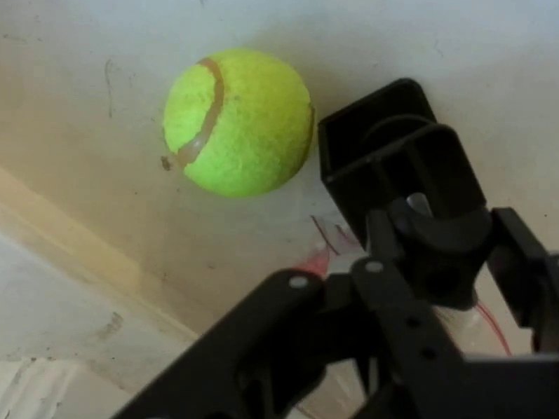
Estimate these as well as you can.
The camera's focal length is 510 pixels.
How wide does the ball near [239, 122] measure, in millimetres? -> I'd estimate 58 mm.
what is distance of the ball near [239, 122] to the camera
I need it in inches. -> The ball near [239, 122] sits about 7.5 in away.
